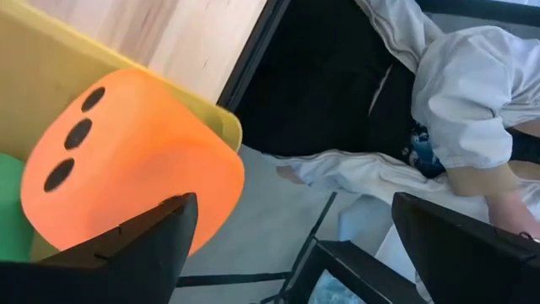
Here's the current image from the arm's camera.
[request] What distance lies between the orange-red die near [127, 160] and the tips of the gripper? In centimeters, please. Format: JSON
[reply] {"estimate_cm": 7.0}
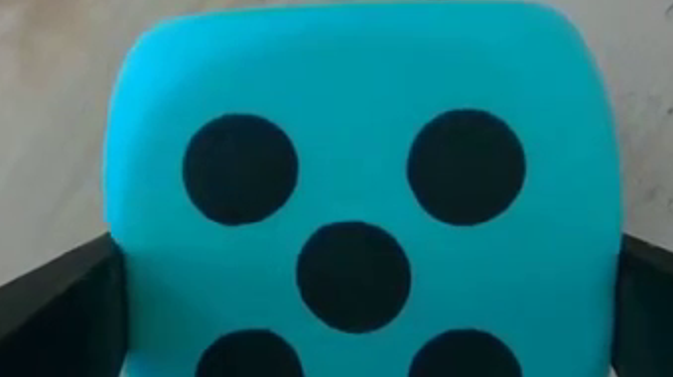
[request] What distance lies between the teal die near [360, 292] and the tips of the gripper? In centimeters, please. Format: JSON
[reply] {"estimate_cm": 1.5}
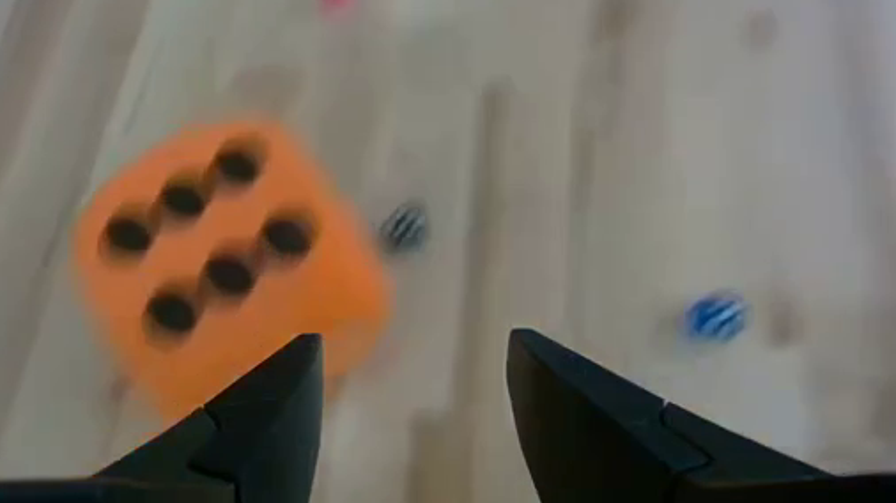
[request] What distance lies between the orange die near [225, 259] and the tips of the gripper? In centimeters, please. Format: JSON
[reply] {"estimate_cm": 7.6}
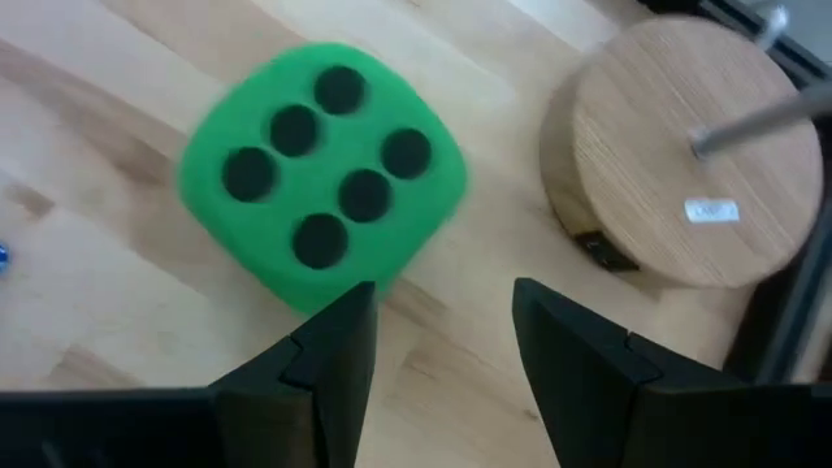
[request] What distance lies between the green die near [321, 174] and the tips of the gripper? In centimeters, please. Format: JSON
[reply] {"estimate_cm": 5.6}
